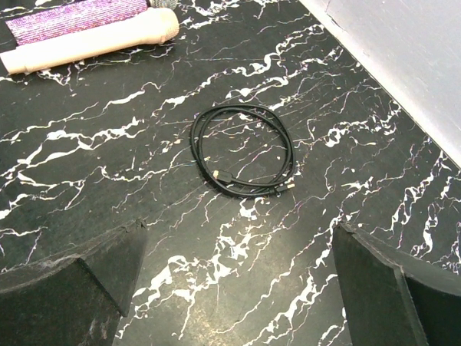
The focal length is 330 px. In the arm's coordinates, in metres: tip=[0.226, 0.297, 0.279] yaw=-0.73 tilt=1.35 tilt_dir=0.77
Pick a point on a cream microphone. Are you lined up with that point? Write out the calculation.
Cream microphone: pixel (151, 27)
Spot straight below the gripper: (182, 303)
Offset right in the picture ~ -0.079 m
Offset up in the picture ~ 0.367 m
Picture right, in the arm's axes = (cos(yaw), sin(yaw)) = (cos(-0.73), sin(-0.73)) = (0.745, -0.667)
Picture up, in the arm's axes = (-sin(yaw), cos(yaw)) = (0.667, 0.745)
Move = offset right * picture right + offset up * picture up = -0.079 * (0.745, -0.667) + 0.367 * (0.667, 0.745) = (0.186, 0.326) m
New position = tip + move = (0.226, 0.297) + (0.186, 0.326) = (0.412, 0.623) m
Distance to move = sqrt(0.186**2 + 0.326**2) = 0.375 m
Lined up (within 0.02 m)? 0.375 >= 0.02, so no
